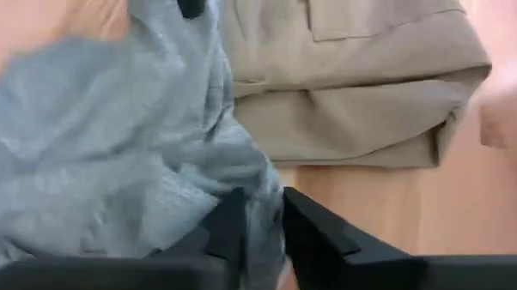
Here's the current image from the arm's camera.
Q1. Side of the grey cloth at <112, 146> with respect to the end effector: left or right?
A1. Left.

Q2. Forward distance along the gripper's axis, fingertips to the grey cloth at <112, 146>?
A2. 2.4 in.

